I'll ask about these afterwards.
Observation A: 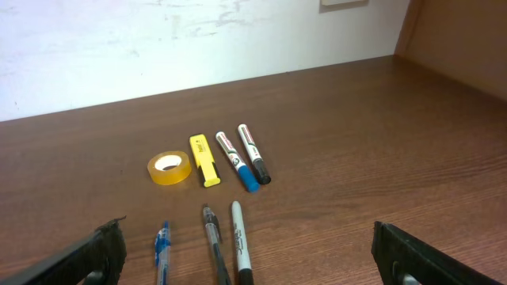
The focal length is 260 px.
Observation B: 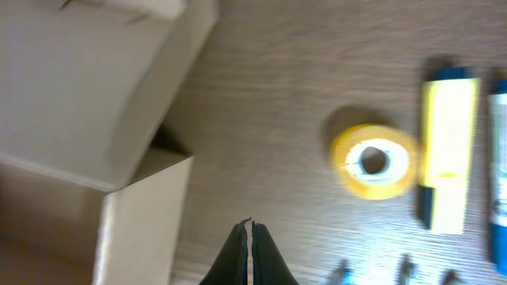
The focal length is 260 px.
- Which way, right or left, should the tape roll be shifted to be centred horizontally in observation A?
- right
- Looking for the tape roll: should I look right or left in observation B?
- right
